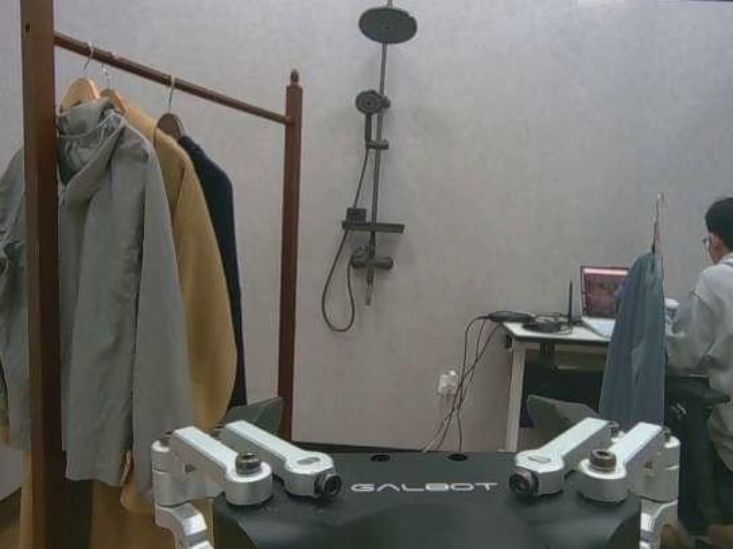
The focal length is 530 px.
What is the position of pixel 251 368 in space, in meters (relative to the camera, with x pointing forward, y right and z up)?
(2.477, -0.533, -0.436)

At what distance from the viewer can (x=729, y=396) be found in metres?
1.37

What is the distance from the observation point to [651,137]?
2.33 metres

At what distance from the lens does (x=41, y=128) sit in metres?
0.88

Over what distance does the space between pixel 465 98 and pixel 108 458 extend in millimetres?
2011

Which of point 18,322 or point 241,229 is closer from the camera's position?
point 18,322

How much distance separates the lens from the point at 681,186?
2344 mm

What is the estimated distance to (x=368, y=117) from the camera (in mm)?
2245

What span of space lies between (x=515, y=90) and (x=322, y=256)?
1.13 metres

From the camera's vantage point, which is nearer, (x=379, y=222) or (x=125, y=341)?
(x=125, y=341)

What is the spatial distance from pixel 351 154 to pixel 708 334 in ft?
5.12

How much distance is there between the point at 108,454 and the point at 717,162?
2.59m

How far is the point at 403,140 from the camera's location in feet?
7.80

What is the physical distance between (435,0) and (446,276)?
120.8cm

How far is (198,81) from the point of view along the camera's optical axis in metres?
2.36

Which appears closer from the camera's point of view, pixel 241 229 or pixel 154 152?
pixel 154 152

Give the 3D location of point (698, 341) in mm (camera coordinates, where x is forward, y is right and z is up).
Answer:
(1428, 913, -183)

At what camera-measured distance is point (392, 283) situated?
7.966 ft

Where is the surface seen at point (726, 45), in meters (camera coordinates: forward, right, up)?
(2.287, 1.574, 1.004)

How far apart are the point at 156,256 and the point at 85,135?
0.24 m

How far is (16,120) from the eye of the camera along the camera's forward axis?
2437mm
